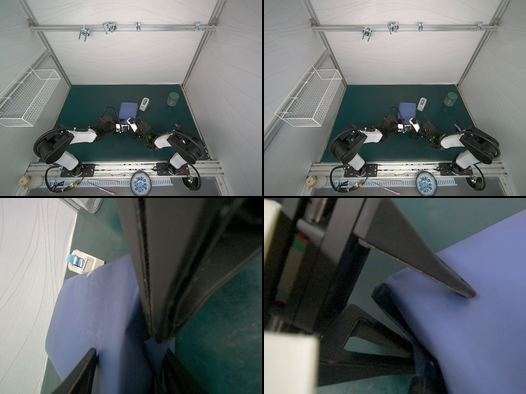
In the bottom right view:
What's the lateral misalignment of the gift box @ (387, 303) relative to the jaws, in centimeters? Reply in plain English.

2 cm to the left, approximately.

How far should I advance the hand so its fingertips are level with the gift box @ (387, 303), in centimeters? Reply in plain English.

Roughly 5 cm.

